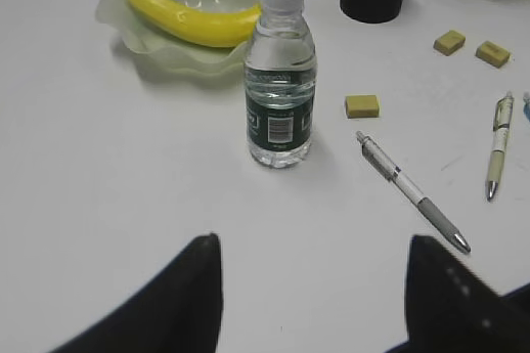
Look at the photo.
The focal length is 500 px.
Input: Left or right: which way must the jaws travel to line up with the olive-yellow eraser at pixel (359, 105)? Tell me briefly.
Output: The answer is right.
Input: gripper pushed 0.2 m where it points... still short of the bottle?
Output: yes
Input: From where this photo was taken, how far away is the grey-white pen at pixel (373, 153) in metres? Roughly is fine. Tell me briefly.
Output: The grey-white pen at pixel (373, 153) sits about 0.46 m away.
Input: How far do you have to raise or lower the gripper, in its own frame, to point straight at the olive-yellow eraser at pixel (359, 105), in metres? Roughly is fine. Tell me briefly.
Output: It's 0.08 m down in the gripper's frame.
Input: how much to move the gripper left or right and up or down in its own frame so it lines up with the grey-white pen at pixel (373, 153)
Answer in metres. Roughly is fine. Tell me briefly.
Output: Shift 0.06 m to the right and 0.11 m down.
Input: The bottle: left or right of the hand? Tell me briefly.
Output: I'm going with left.
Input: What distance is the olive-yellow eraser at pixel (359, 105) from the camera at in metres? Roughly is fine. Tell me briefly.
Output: Roughly 0.50 m.
